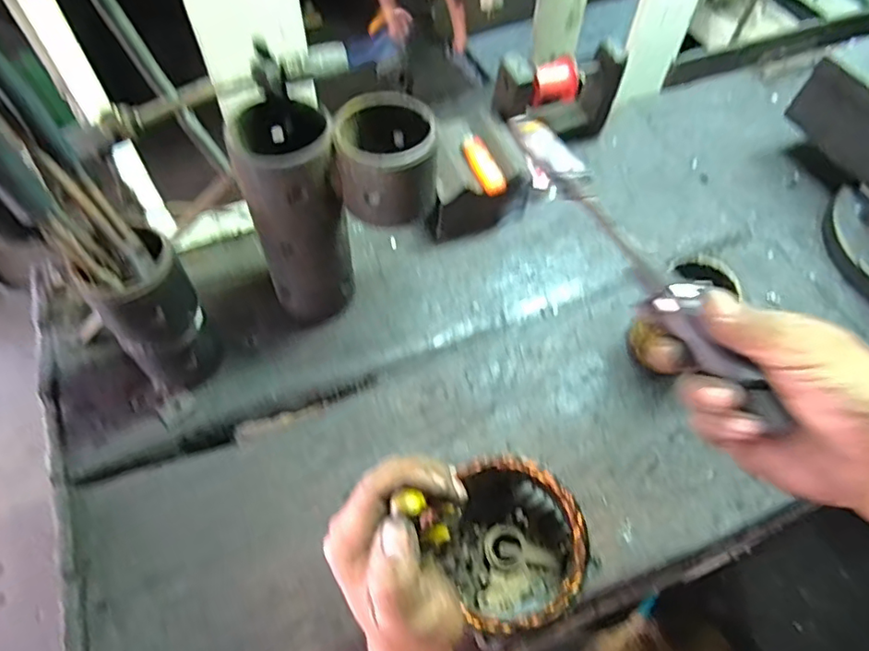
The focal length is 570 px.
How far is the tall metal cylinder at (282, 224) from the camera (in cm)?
56.7
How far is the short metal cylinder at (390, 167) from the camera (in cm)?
51.0
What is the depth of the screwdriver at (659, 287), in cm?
37.4
